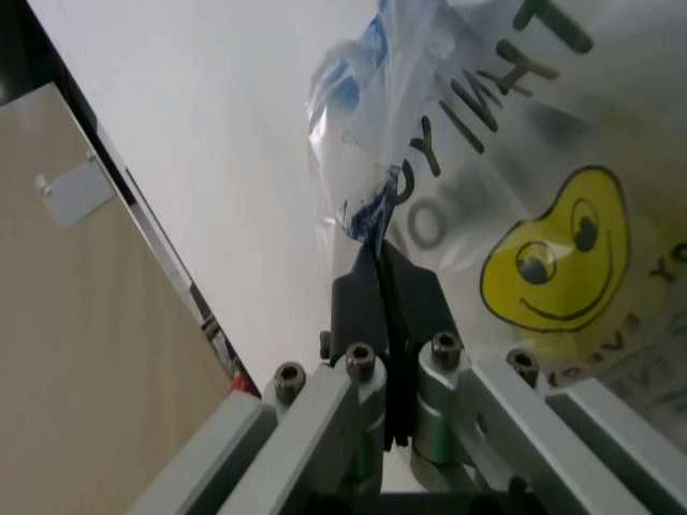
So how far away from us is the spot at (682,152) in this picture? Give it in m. Roughly 0.192 m from the viewpoint.
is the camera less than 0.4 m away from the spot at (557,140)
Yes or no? yes
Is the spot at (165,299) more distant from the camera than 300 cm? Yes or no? no
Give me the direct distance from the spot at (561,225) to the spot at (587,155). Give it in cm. Just about 3.5 cm.
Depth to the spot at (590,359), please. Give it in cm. 23.9 cm or so.
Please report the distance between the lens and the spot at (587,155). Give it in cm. That's 21.0 cm.
